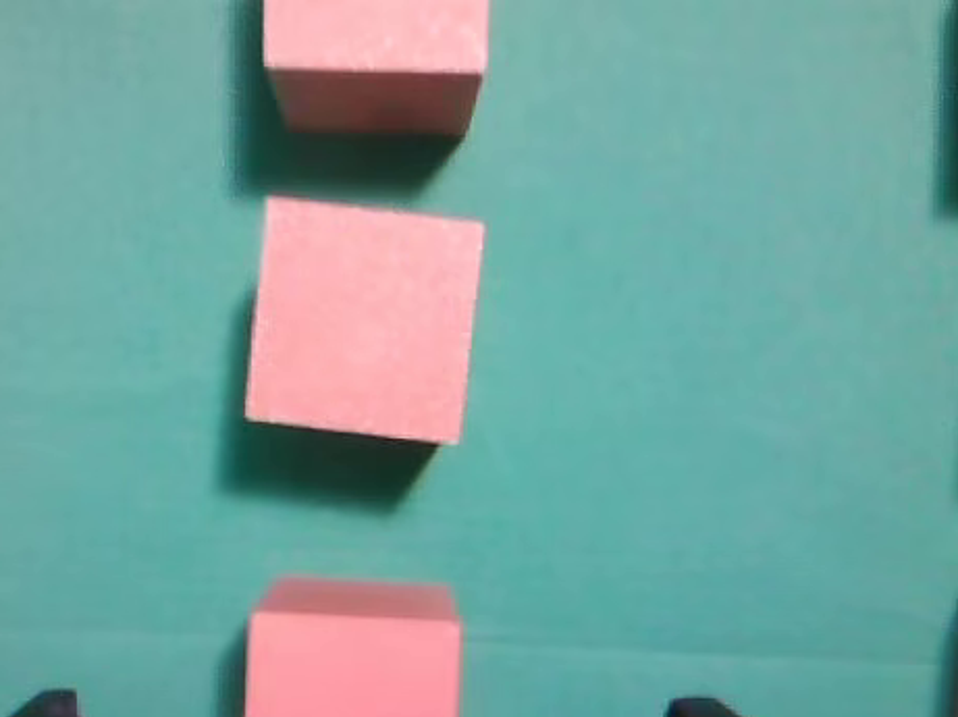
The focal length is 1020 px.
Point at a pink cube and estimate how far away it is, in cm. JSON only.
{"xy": [348, 707], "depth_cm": 14.3}
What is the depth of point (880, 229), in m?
0.168
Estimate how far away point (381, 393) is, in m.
0.142
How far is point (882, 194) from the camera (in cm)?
16.7
